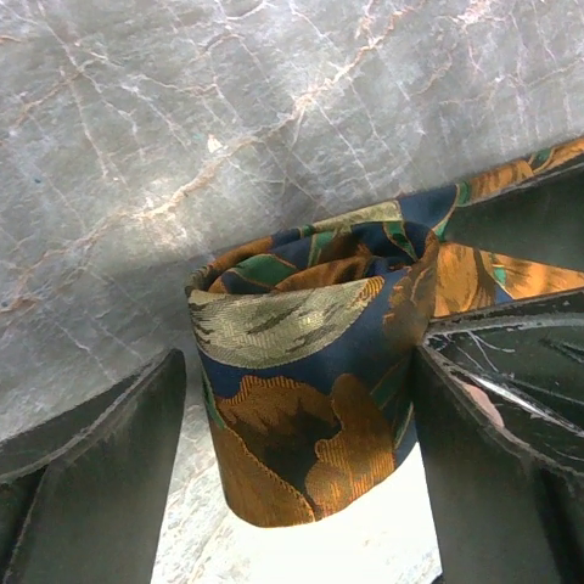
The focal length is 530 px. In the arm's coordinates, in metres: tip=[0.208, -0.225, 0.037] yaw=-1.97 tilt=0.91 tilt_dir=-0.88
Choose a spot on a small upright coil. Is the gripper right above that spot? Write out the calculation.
Small upright coil: pixel (302, 377)
Spot straight below the gripper: (295, 359)
Gap right in the picture ≈ -0.014 m
Gap up in the picture ≈ 0.003 m
Picture right, in the arm's axes = (cos(yaw), sin(yaw)) = (cos(-1.97), sin(-1.97)) = (-0.389, -0.921)
Picture up, in the arm's axes = (-sin(yaw), cos(yaw)) = (0.921, -0.389)
Move = gap right * picture right + gap up * picture up = -0.014 * (-0.389, -0.921) + 0.003 * (0.921, -0.389) = (0.008, 0.012) m
Goal = tip + move = (0.208, -0.225) + (0.008, 0.012) = (0.216, -0.213) m
Distance to move = sqrt(0.008^2 + 0.012^2) = 0.014 m
Lined up (within 0.02 m)? 0.014 < 0.02, so yes
